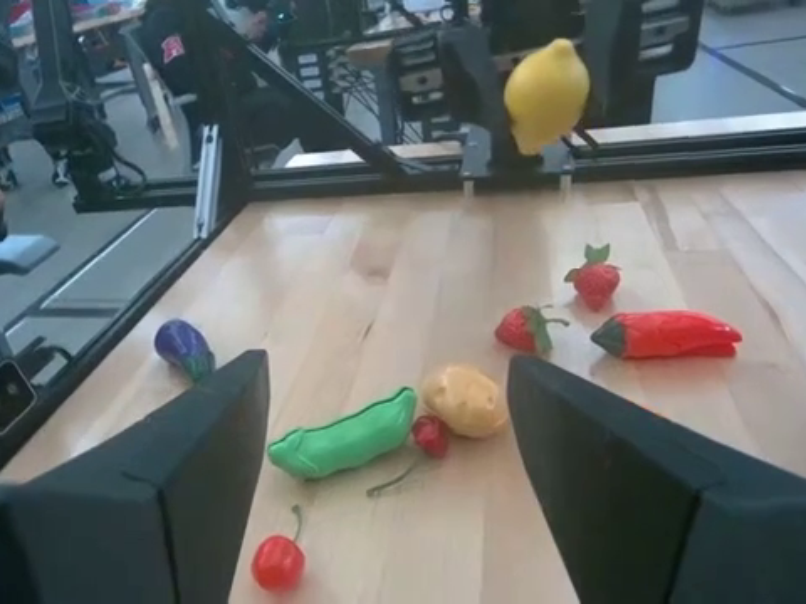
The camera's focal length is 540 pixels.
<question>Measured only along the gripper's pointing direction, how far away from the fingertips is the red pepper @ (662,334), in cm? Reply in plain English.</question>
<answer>22.5 cm from the fingertips.</answer>
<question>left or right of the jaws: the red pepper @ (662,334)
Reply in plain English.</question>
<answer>Looks like right.</answer>
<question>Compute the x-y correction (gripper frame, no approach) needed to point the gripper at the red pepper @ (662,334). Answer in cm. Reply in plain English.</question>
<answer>You'd move 20.1 cm to the right and 9.0 cm down.</answer>
